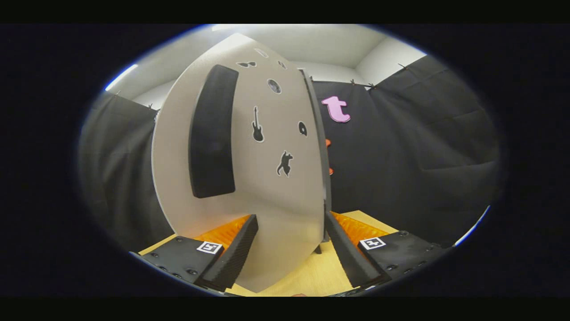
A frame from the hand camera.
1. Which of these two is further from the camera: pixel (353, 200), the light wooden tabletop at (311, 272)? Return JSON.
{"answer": "pixel (353, 200)"}
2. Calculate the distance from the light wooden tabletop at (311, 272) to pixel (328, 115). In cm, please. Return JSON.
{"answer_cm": 110}
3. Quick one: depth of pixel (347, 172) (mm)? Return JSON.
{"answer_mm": 1004}
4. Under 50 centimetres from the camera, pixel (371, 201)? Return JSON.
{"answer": false}
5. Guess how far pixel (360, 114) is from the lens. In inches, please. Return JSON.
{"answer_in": 40}
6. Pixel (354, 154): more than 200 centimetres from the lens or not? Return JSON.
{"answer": false}
